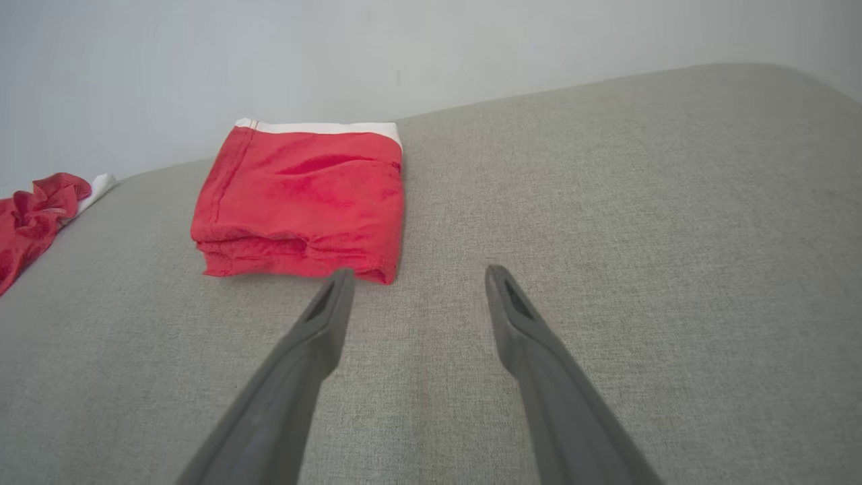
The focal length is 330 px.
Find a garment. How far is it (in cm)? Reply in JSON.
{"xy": [300, 207], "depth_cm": 23.9}
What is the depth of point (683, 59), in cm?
46.5
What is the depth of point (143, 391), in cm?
22.3
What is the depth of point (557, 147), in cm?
28.4
